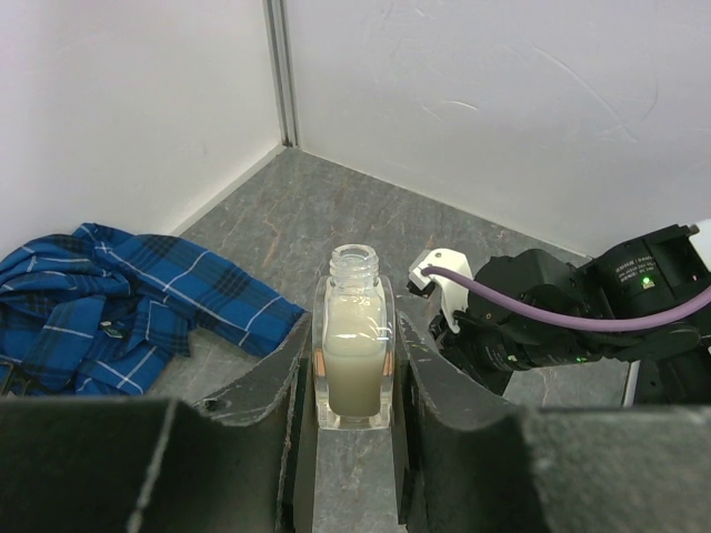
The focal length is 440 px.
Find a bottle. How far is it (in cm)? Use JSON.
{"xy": [353, 310], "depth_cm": 11.0}
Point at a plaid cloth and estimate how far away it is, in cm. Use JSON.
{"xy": [102, 302], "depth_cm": 50.6}
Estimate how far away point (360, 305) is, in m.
0.111
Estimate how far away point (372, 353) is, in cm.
10.7
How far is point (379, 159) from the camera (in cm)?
86.8
